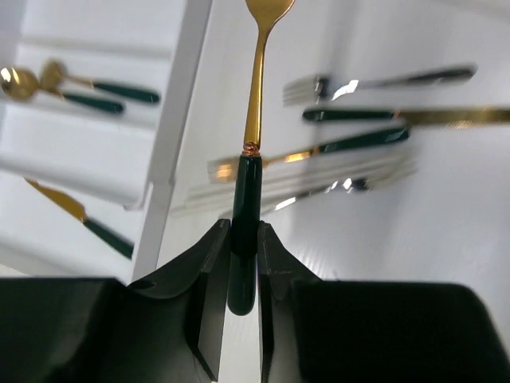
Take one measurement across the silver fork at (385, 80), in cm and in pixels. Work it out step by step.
True size ≈ 17.1 cm
Edges: (283, 93), (477, 70)
Size in pixels = sqrt((477 - 283)^2 + (93 - 70)^2) = 195 px
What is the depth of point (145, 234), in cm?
31.2
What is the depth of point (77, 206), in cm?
37.1
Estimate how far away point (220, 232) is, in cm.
12.7
